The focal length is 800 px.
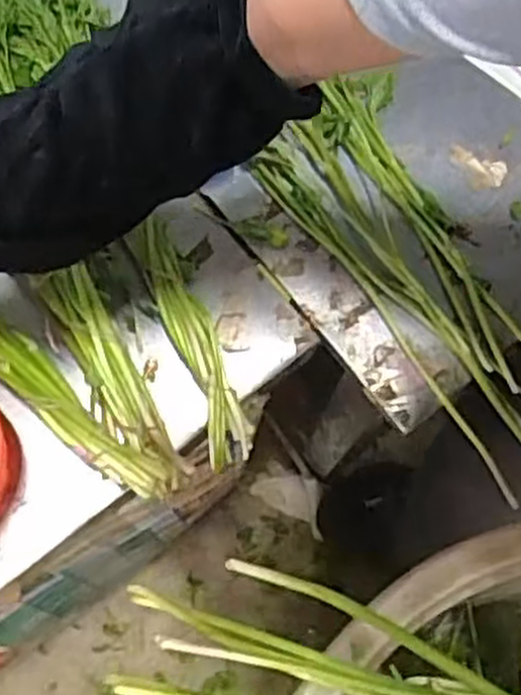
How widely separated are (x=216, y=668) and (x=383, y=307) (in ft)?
2.822

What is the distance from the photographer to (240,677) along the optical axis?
127.5 cm

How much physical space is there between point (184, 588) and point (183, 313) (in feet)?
2.622

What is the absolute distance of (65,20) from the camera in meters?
0.614

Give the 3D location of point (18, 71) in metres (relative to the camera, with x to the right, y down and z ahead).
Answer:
(-0.186, -0.213, 0.592)

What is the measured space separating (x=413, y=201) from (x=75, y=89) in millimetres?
345

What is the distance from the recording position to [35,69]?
1.951 ft

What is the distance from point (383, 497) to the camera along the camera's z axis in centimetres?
128.6

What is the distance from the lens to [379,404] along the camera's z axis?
0.598m

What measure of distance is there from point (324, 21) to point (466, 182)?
35.2 centimetres

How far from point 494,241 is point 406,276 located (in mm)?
84

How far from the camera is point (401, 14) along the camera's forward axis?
288 millimetres

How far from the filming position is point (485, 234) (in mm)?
625

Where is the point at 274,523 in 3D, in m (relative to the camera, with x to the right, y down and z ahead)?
(0.022, 0.268, 1.309)

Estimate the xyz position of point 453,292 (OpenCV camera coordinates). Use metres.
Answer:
(0.148, -0.045, 0.615)

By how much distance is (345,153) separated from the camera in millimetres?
636

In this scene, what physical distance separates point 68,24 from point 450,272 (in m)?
0.362

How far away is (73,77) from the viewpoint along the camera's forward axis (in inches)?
13.50
